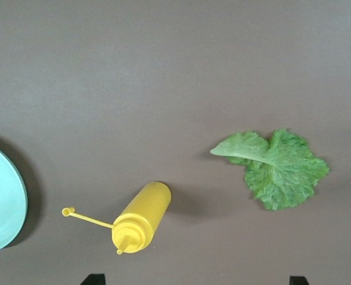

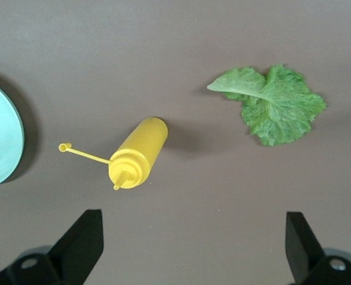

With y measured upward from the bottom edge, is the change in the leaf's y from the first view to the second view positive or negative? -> positive
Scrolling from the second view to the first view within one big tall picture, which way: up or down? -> up
